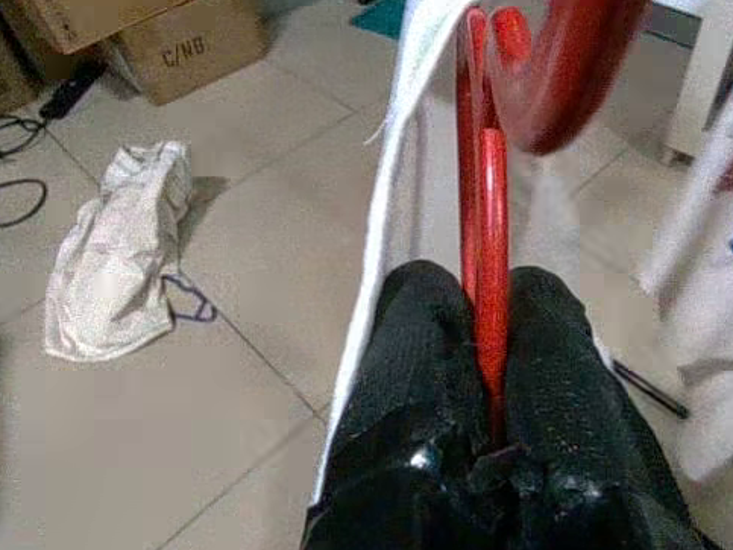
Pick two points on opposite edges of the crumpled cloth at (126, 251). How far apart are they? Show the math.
Real span ~ 20.9 cm
Edges: (62, 242), (174, 258)
Span in pixels = sqrt((174 - 62)**2 + (258 - 242)**2) = 113 px
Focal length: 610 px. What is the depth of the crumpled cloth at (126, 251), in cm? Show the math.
Distance from the camera = focal length * real span / span in pixels = 610 * 20.9 / 113 = 112.8 cm
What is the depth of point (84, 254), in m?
1.058
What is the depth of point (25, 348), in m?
1.011
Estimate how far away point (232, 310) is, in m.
1.028
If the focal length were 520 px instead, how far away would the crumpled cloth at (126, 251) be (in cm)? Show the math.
Distance from the camera = focal length * real span / span in pixels = 520 * 20.9 / 113 = 96.2 cm
